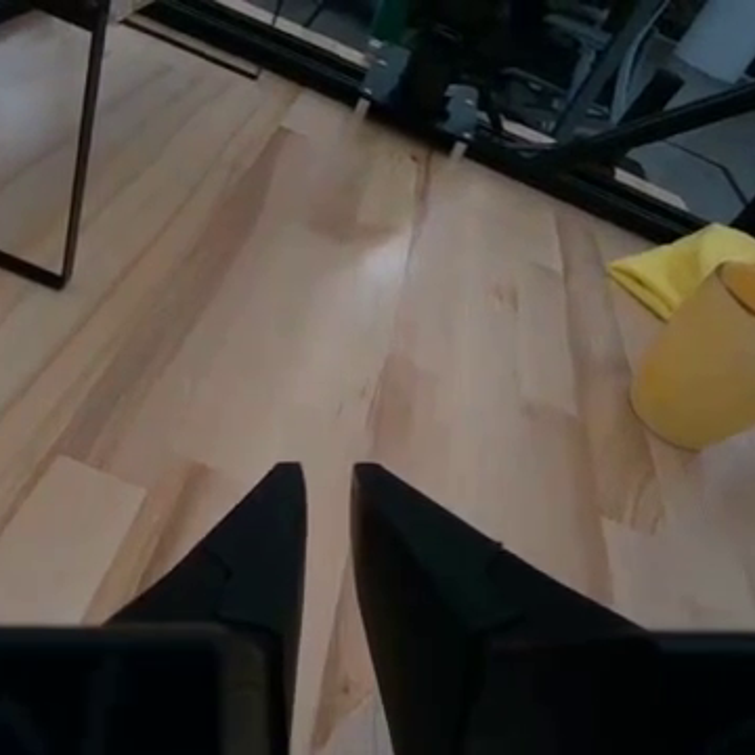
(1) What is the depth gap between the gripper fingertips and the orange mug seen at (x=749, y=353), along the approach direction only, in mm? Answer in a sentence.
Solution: The gripper's remaining advance to be level with the orange mug seen at (x=749, y=353) is 278 mm.
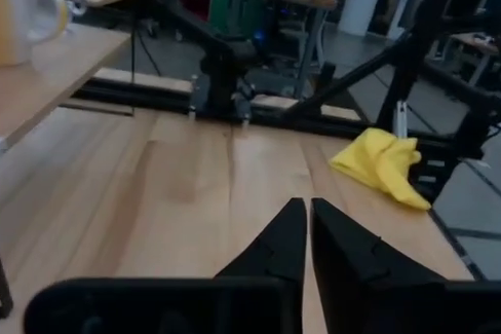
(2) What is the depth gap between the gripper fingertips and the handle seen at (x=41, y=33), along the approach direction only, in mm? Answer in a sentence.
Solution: The gripper's remaining advance to be level with the handle seen at (x=41, y=33) is 287 mm.
